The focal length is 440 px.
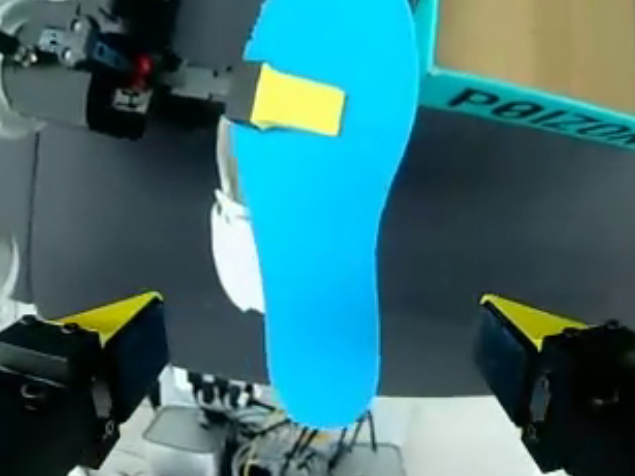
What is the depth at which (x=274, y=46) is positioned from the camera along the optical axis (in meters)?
0.200

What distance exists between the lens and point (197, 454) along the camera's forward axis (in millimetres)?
1124

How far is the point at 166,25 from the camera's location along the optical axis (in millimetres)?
219

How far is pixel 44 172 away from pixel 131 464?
55.02 inches

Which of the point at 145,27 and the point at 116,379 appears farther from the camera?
the point at 145,27

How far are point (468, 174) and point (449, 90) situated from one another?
14.8 cm

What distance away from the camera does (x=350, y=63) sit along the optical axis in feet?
0.636

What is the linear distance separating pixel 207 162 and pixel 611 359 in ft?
1.861

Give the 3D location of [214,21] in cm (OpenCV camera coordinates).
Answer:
(-15.1, -30.2, 55.7)

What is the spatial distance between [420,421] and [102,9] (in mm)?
1533

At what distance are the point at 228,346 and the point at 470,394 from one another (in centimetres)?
36.5

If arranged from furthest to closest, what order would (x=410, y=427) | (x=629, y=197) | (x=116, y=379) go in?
(x=410, y=427)
(x=629, y=197)
(x=116, y=379)

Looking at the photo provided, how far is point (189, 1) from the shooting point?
0.554 meters

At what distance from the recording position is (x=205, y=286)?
0.606 meters

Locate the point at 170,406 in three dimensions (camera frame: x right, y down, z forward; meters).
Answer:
(-0.477, 0.578, 1.330)

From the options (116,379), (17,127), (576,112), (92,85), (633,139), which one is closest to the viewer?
(116,379)

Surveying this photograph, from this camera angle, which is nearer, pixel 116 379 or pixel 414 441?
pixel 116 379

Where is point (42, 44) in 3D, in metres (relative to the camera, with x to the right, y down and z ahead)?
(-0.136, -0.086, 0.167)

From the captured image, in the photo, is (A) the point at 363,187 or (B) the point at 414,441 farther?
(B) the point at 414,441

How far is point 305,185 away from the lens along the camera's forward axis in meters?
0.207

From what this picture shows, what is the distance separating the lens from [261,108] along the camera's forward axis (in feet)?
0.592

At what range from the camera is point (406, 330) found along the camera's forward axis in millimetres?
602

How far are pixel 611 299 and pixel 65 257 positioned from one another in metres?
0.863
